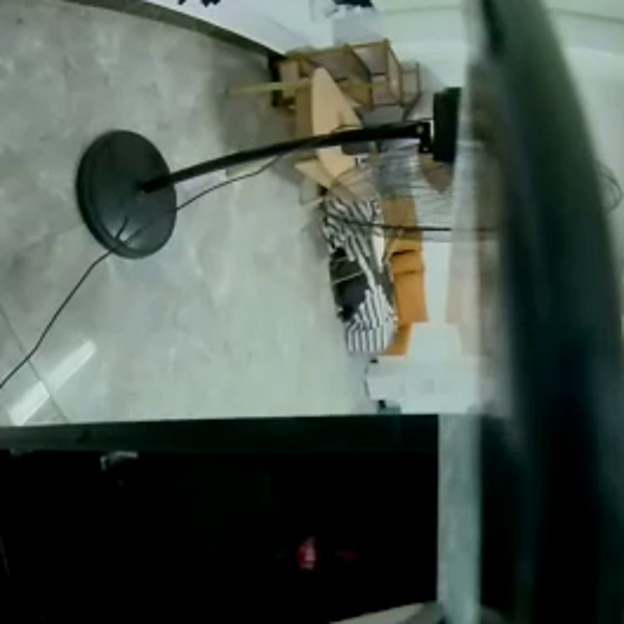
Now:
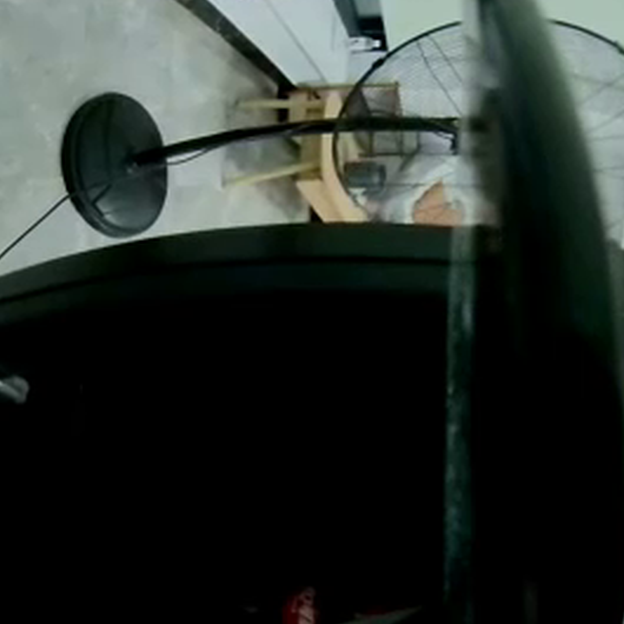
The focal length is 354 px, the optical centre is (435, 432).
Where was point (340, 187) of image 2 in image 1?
[339, 157]
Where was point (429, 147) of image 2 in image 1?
[429, 93]
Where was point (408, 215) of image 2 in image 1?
[412, 173]
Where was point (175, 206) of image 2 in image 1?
[187, 209]
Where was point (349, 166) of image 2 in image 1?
[345, 135]
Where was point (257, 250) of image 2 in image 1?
[253, 436]
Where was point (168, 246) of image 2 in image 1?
[217, 430]
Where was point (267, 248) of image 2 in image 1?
[256, 435]
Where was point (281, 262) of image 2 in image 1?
[262, 442]
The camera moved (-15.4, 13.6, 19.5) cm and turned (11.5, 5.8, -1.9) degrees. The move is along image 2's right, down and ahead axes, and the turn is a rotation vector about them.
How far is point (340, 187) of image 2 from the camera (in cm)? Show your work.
Match in image 1: (339, 157)
Lens distortion: too large to triangulate
Estimated depth ≈ 156.1 cm
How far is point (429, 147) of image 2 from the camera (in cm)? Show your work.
Match in image 1: (429, 93)
Lens distortion: too large to triangulate
Estimated depth ≈ 231.3 cm
